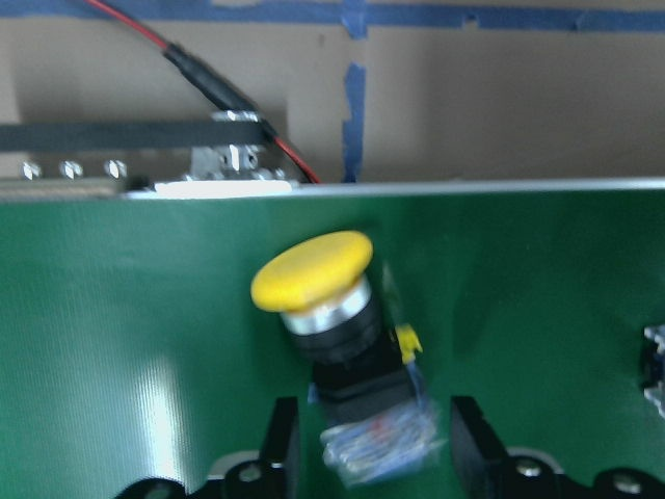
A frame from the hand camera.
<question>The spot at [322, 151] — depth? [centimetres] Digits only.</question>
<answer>22.8</answer>
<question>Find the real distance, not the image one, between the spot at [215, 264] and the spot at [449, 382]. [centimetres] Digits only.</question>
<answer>9.5</answer>
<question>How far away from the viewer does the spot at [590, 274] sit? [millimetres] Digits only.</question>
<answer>174</answer>
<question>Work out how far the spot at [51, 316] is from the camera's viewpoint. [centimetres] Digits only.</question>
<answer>16.5</answer>
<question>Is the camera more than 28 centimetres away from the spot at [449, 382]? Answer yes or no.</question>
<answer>No</answer>
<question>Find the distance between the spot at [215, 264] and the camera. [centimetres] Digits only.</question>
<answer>16.4</answer>
